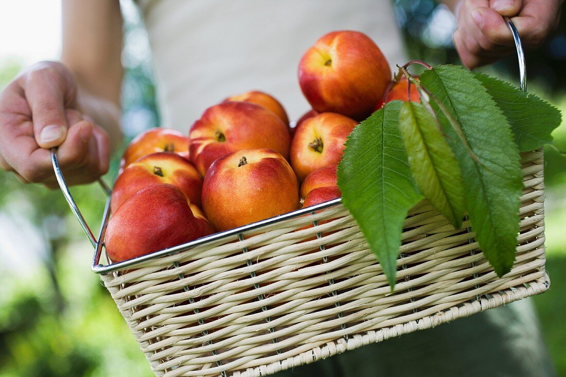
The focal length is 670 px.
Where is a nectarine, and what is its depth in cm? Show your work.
Pixel: (153, 223)
Edge pixels: (105, 239), (197, 208)
Size in the image = √((197 - 105)² + (239 - 208)²) = 97 px
Actual size ≈ 7.0 cm
Depth = focal length · actual size / size in the image = 670 · 7.0 / 97 = 48.4 cm
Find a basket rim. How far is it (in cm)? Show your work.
Pixel: (192, 243)
Edge pixels: (92, 258), (340, 202)
Size in the image = √((340 - 92)² + (258 - 202)²) = 254 px
Actual size ≈ 16.1 cm
Depth = focal length · actual size / size in the image = 670 · 16.1 / 254 = 42.5 cm
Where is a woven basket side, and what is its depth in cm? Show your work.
Pixel: (316, 290)
Edge pixels: (129, 324), (543, 246)
Size in the image = √((543 - 129)² + (324 - 246)²) = 421 px
Actual size ≈ 28.3 cm
Depth = focal length · actual size / size in the image = 670 · 28.3 / 421 = 45.0 cm
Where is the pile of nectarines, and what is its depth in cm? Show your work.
Pixel: (248, 153)
Edge pixels: (106, 237), (389, 69)
Size in the image = √((389 - 106)² + (237 - 69)²) = 329 px
Actual size ≈ 27.8 cm
Depth = focal length · actual size / size in the image = 670 · 27.8 / 329 = 56.6 cm
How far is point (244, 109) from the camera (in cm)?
59.0
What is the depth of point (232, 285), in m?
0.434
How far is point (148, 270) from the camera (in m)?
0.434
